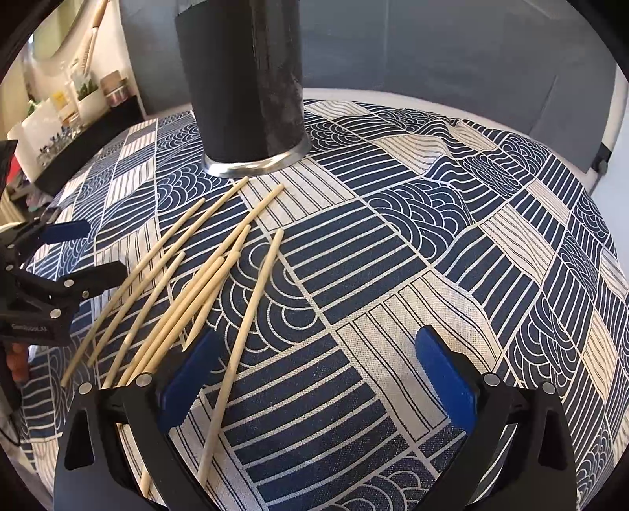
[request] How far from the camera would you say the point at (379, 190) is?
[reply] The estimated depth of the point at (379, 190) from the camera is 18.1 centimetres.
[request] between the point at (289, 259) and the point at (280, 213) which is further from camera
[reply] Of the point at (289, 259) and the point at (280, 213), the more distant from the viewpoint is the point at (280, 213).
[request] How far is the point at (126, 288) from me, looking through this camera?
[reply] The point at (126, 288) has a depth from the camera of 13.1 centimetres.
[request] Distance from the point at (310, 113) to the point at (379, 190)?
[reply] The estimated distance from the point at (310, 113) to the point at (379, 190) is 19.0 centimetres.
